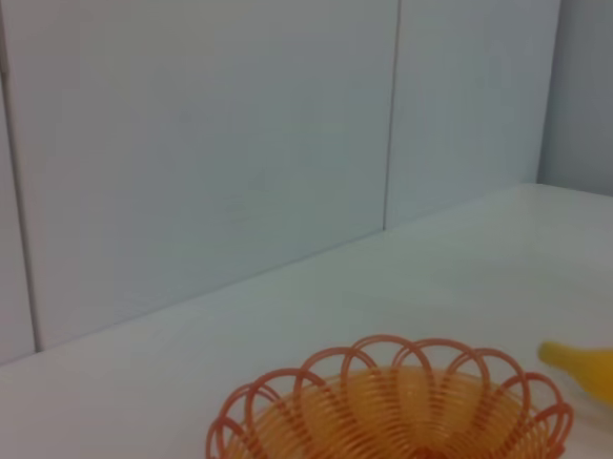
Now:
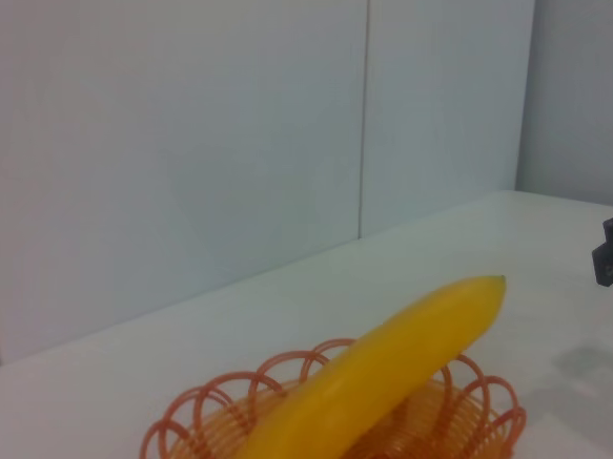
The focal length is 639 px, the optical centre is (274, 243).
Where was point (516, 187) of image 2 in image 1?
[538, 179]
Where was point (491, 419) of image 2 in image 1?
[532, 414]
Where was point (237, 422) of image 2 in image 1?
[284, 418]
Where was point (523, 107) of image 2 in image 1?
[545, 97]
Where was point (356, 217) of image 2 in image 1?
[381, 209]
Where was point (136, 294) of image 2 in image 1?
[170, 287]
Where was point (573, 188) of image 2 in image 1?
[595, 178]
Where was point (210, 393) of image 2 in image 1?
[260, 389]
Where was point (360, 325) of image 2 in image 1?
[391, 318]
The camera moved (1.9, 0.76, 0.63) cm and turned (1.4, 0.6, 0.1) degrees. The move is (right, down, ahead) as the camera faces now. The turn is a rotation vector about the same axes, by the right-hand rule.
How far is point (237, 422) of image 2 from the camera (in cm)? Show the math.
In image 1: (284, 418)
Lens distortion: small
With the camera's turn undone = (284, 418) rotated by (-1.4, -0.6, -0.1) degrees = (278, 435)
Parallax in x = 278 - 237 = 41 px
Pixels from centre = 278 - 274 = 4 px
Depth = (focal length * move right - pixels from centre * move ahead) / parallax = (639 * 1.9 - 4 * 0.63) / 41 = (1214.1 - 2.52) / 41 = 1211.58 / 41 = 29.6 cm
